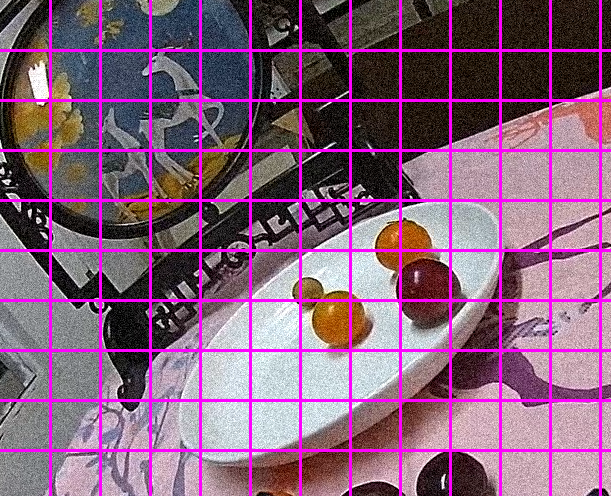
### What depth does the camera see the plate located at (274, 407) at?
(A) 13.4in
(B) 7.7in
A

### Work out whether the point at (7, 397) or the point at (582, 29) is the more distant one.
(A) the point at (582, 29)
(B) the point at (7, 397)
B

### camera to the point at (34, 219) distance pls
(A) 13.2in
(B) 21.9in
B

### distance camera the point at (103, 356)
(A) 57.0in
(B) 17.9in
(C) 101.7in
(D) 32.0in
A

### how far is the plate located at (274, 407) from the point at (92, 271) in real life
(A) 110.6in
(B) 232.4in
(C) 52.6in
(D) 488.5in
C

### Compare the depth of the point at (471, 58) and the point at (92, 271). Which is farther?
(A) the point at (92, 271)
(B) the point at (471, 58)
A

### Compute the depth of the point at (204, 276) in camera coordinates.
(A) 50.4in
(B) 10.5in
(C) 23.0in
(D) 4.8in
C

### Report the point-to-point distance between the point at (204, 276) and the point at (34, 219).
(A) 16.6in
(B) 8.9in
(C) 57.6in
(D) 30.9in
B

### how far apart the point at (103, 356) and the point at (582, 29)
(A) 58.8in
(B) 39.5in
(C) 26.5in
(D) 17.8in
A

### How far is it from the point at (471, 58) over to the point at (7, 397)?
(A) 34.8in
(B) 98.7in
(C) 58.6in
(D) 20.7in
C

